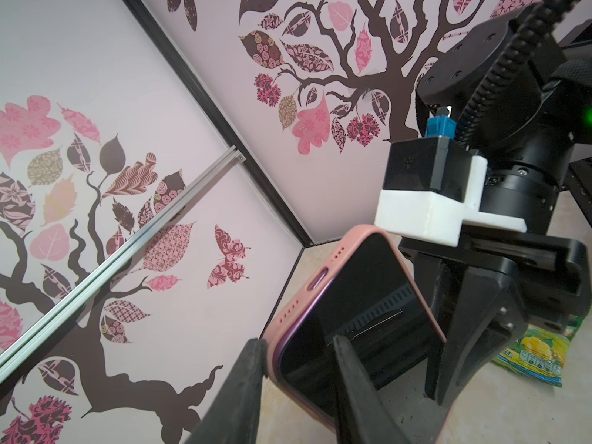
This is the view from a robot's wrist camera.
How far is pixel 586,162 from me, looking through this camera? Round it. 20 in.
the depth at pixel 196,118? Round it. 31 in.
Can you tell how much farther the camera is from pixel 288,59 than from pixel 577,342? Round it. 11 in.
How far apart, point to point, are pixel 577,342 and pixel 392,119? Round it. 20 in.
Is pixel 251,49 more than 60 in from where the picture was taken? Write 1 for yes and 0 for no. 0
Measure how far pixel 288,59 and pixel 251,49 are from each other. Round it. 4 in.
